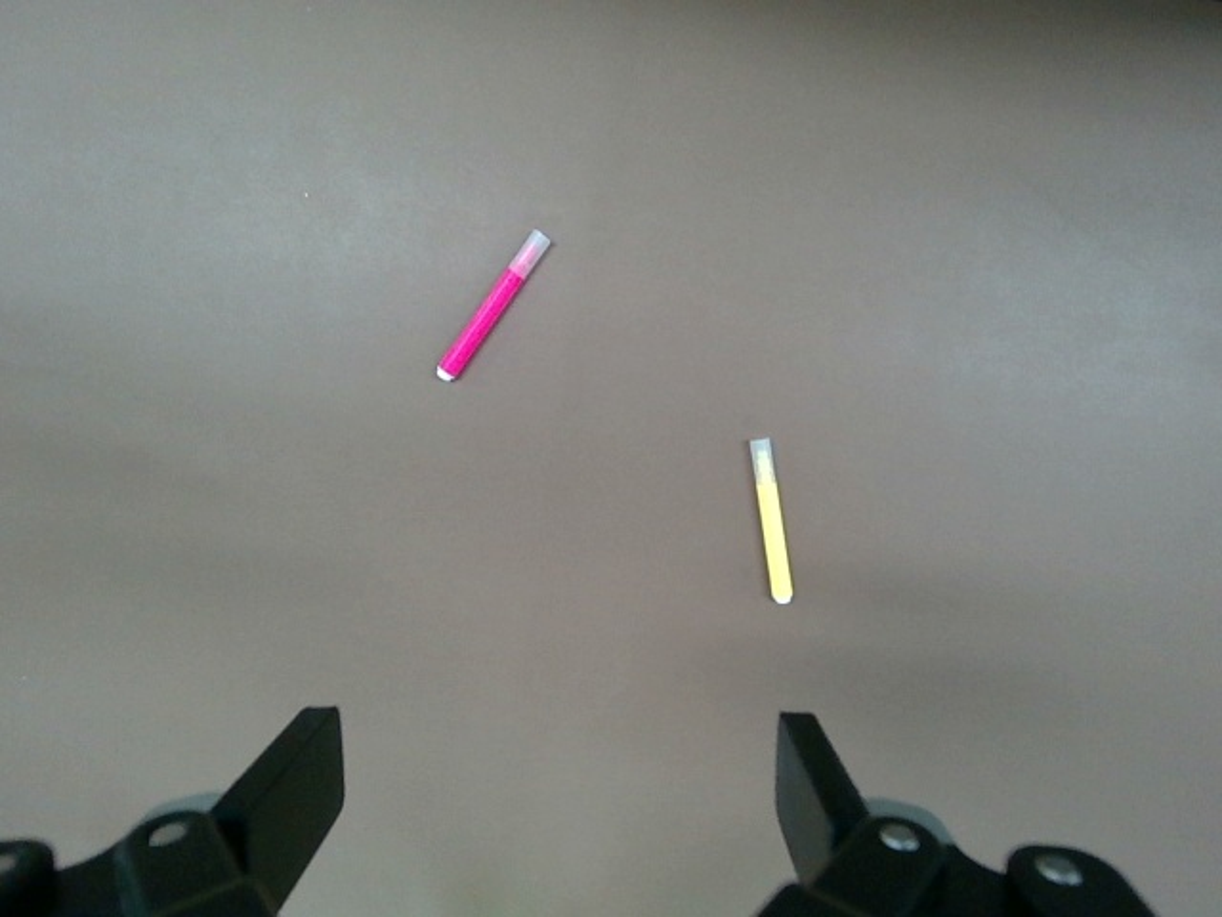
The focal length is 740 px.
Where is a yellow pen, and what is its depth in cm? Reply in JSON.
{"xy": [772, 524], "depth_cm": 58.0}
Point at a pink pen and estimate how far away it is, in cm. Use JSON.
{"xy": [491, 308], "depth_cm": 56.1}
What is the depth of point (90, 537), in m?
0.599
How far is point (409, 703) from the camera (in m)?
0.613
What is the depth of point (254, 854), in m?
0.115
